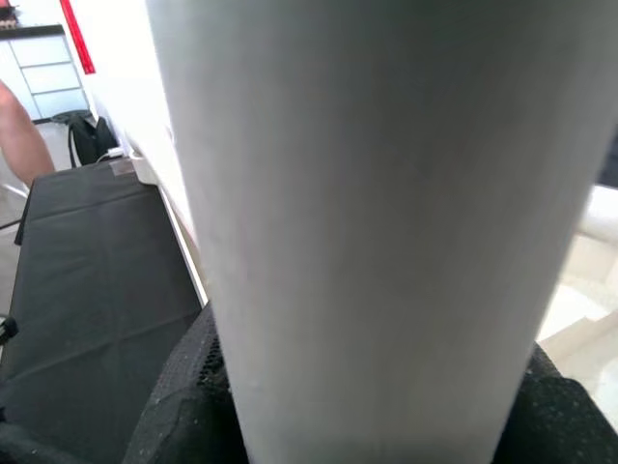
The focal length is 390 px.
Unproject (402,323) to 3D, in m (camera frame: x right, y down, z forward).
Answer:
(0.013, 0.013, 0.054)

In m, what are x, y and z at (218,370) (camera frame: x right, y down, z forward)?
(-0.015, 0.023, 0.064)

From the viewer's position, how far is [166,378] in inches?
2.50

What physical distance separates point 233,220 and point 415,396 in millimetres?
39

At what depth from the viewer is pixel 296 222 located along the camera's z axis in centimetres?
4.9

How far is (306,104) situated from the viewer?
4.3cm

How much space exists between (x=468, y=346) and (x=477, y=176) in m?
0.03

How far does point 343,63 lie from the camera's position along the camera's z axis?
0.04m

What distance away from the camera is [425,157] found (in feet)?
0.14

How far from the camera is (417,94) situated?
4.1 centimetres

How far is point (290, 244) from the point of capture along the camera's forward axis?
0.165ft

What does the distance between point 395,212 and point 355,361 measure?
0.02m

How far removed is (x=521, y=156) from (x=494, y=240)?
0.035ft

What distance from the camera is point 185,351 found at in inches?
2.61

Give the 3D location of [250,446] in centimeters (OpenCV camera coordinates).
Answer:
(-0.9, 3.5, 6.3)

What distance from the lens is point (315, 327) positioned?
55mm

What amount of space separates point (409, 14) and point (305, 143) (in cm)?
1.7
